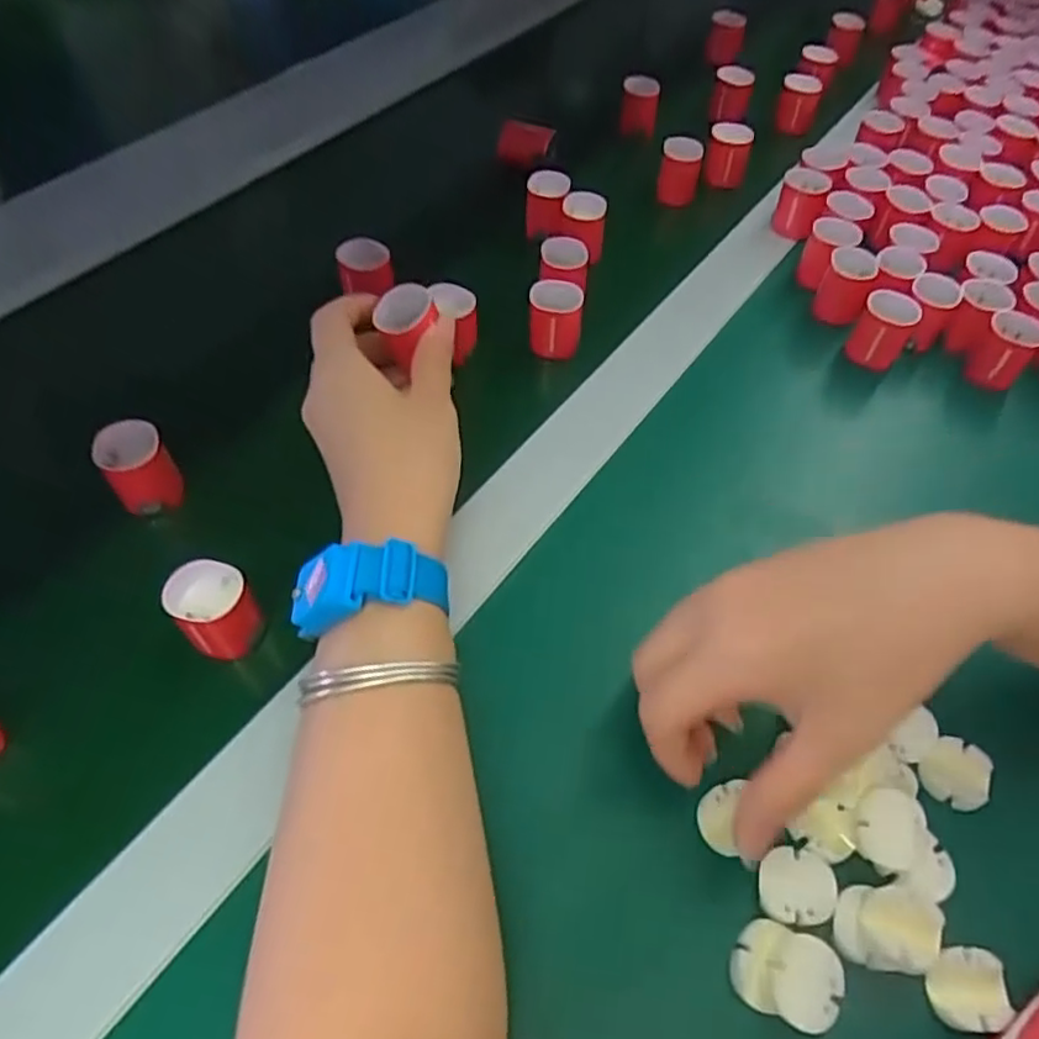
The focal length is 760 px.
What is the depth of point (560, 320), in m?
0.43
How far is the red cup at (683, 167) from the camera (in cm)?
53.1
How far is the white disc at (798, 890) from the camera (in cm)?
27.4
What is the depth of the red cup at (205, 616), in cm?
32.0
